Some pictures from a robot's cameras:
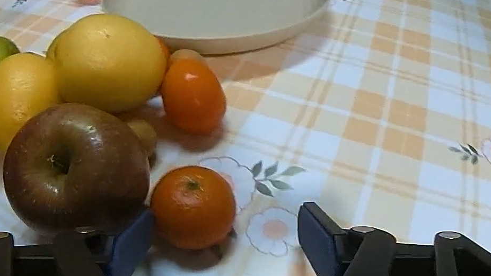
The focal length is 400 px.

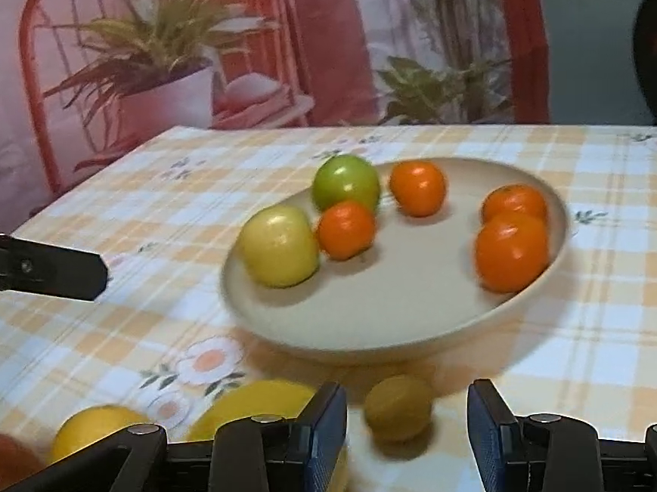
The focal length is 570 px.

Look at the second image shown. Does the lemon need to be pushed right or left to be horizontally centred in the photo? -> right
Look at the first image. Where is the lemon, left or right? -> left
